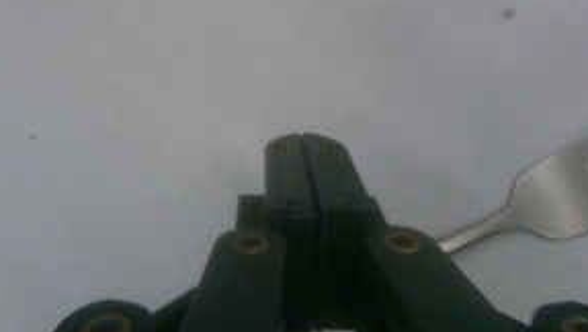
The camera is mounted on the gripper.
How far is point (554, 160) located from the fork located at (584, 183), in millimeters?
Answer:
The distance is about 10 mm.
How far is point (37, 187) located from point (406, 115), in millimeters?
Answer:
The distance is about 123 mm.
How far is point (560, 164) located from point (332, 60), in millimeters?
Answer:
The distance is about 76 mm.
How far is point (25, 107) located from point (230, 193), in millimeters?
Answer:
The distance is about 80 mm.
Please tell me the depth of the fork located at (584, 183) as seen from the camera. (Unit: millimeters)
Answer:
It's 138 mm away.
Quick one: depth of point (25, 107), in millimeters?
Answer:
About 148 mm from the camera.
